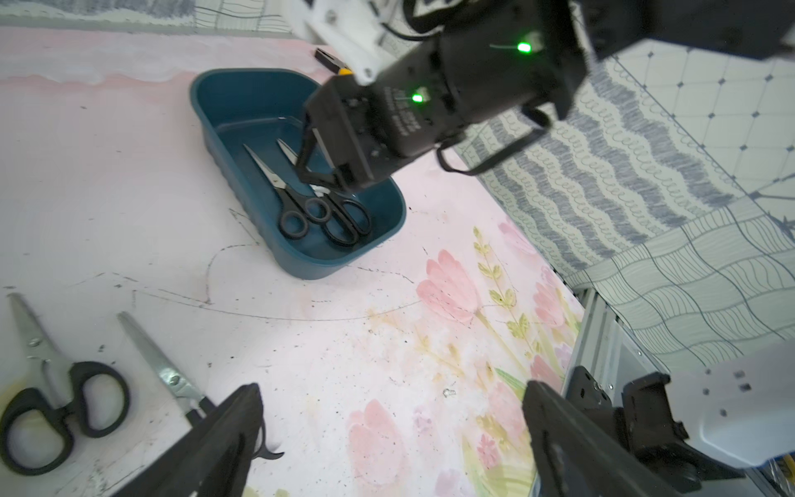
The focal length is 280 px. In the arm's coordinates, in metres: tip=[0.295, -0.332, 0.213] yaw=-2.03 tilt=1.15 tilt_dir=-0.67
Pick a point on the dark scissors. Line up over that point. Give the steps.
Dark scissors: pixel (357, 228)
Where the gripper would land: (294, 437)
Error right in the picture: about 0.033 m
Error up in the picture: about 0.209 m
Picture right, in the arm's axes = (cos(yaw), sin(yaw)) = (cos(-2.03), sin(-2.03)) = (-0.443, -0.896)
Picture up, in the arm's axes = (-sin(yaw), cos(yaw)) = (0.896, -0.443)
Move = error right * picture right + error up * picture up = 0.033 * (-0.443, -0.896) + 0.209 * (0.896, -0.443) = (0.173, -0.122) m
Target = tip + move = (0.295, -0.332) + (0.173, -0.122) = (0.468, -0.454) m
Length of the move = sqrt(0.173^2 + (-0.122)^2) = 0.212 m
Lined up before moving (within 0.02 m)? 0.212 >= 0.02, so no
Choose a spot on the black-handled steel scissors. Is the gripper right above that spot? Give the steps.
Black-handled steel scissors: pixel (194, 402)
Where the gripper would land: (294, 437)
Error right in the picture: about -0.080 m
Error up in the picture: about 0.018 m
Picture right, in the arm's axes = (cos(yaw), sin(yaw)) = (cos(-2.03), sin(-2.03)) = (-0.443, -0.896)
Picture up, in the arm's axes = (-sin(yaw), cos(yaw)) = (0.896, -0.443)
Move = error right * picture right + error up * picture up = -0.080 * (-0.443, -0.896) + 0.018 * (0.896, -0.443) = (0.052, 0.064) m
Target = tip + move = (0.295, -0.332) + (0.052, 0.064) = (0.347, -0.268) m
Length of the move = sqrt(0.052^2 + 0.064^2) = 0.082 m
Lined up (within 0.02 m)? 0.082 >= 0.02, so no
